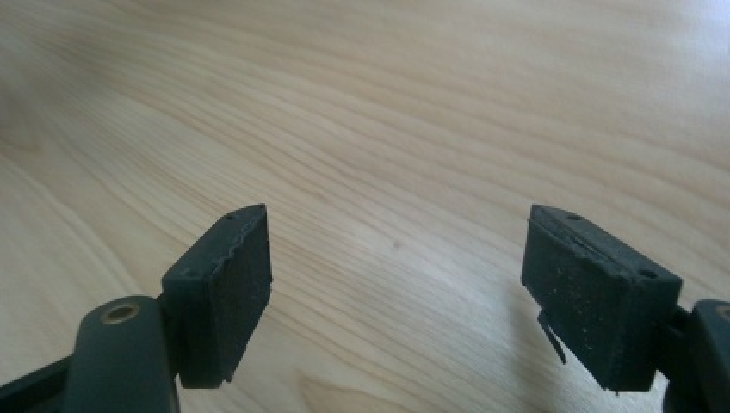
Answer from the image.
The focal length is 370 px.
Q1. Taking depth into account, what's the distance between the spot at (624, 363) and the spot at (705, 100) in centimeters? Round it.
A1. ~13 centimetres

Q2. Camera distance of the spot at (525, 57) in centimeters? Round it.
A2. ~17 centimetres

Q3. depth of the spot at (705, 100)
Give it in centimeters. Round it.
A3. ~14 centimetres

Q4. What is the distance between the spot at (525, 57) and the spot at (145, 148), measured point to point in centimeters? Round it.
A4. ~19 centimetres

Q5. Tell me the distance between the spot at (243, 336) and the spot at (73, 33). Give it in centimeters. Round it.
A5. ~33 centimetres

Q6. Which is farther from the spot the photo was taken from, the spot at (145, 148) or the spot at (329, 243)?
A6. the spot at (145, 148)

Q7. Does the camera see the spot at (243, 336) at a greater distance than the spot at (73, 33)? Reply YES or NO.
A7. NO

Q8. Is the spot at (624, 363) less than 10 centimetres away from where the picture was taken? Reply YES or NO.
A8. YES

